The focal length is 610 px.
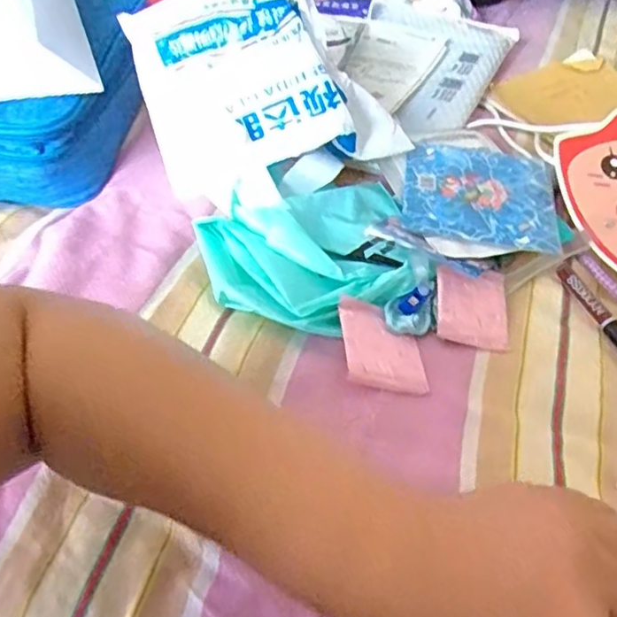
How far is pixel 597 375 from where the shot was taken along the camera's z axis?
0.42 m

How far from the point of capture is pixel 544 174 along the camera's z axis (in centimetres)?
51.8

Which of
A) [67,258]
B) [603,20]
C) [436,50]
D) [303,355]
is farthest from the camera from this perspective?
[603,20]

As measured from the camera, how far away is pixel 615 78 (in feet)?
2.35

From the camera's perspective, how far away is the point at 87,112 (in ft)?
1.61

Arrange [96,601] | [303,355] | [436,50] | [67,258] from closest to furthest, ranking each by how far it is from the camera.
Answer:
[96,601]
[303,355]
[67,258]
[436,50]

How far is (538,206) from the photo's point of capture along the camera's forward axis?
1.622 ft

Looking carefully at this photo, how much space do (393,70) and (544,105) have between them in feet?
0.59

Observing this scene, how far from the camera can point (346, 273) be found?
0.44 m

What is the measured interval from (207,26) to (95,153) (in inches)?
5.83

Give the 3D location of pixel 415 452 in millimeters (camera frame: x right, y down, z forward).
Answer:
(64, 86, 365)

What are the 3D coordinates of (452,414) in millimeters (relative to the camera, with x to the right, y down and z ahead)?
(93, 68, 391)

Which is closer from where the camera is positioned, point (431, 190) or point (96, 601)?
point (96, 601)

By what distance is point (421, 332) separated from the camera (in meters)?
0.43

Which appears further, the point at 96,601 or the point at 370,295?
the point at 370,295

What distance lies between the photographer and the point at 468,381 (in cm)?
41.2

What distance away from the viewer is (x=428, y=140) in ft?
1.80

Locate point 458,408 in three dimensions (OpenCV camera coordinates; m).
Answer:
(0.098, 0.065, 0.396)

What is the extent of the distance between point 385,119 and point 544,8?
0.54m

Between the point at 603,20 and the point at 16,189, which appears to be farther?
the point at 603,20

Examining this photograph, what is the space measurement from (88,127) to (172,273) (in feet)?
0.47

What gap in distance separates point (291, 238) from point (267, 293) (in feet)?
0.18

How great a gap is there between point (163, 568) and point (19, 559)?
0.249 feet
